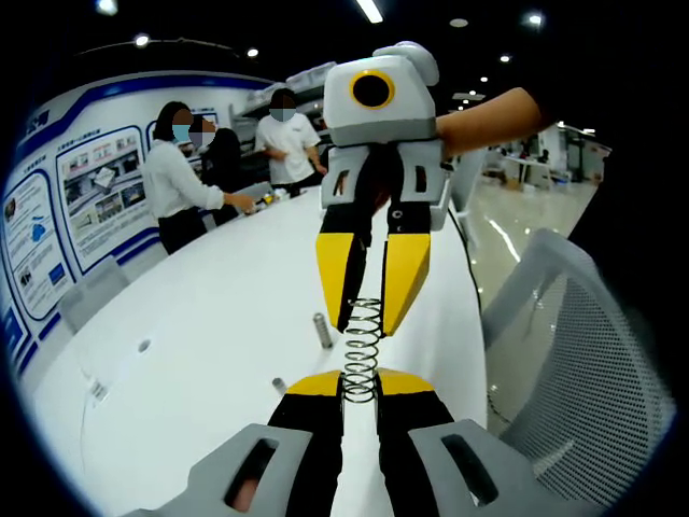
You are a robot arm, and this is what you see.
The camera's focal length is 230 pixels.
Prompt: which of pixel (364,117) and the short metal pin at (321,329) does the camera see from farther away
Answer in JSON.
Response: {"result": "short metal pin at (321,329)"}

Prompt: Distance from the short metal pin at (321,329) to pixel (206,291)? I need it in inches. Answer in JSON.
Response: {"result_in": 15.2}

Prompt: I'm trying to tell which is farther from the camera, pixel (502,306) or pixel (206,291). Answer in JSON.
Response: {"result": "pixel (206,291)"}

Prompt: What's the distance between pixel (364,117) and pixel (539,279)? I need it in inches. Answer in JSON.
Response: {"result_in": 10.6}

Prompt: What is the depth value of pixel (484,215)? I need it in inches. Answer in JSON.
Response: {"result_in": 104.2}

